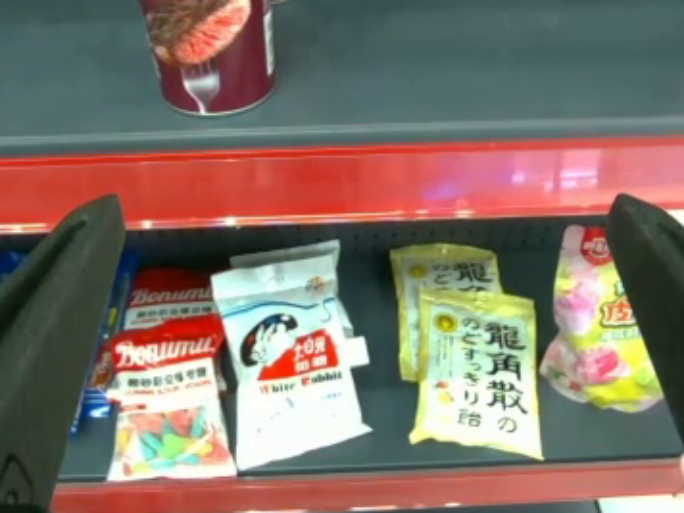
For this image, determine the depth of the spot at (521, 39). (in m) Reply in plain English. Close to 0.400 metres.
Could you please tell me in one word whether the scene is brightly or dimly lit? Brightly
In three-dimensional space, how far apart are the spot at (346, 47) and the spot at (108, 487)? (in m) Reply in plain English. About 0.497 metres.
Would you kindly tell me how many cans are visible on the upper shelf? There is one can visible on the upper shelf.
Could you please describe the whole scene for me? The photo shows dark shelves with shiny red edging, seen between two dark gripper fingers. Bags of sweets, including Bonumu and White Rabbit packets, lie on the lower shelf alongside other colourful packets. The bottom of a dark red can is visible on the shelf above.
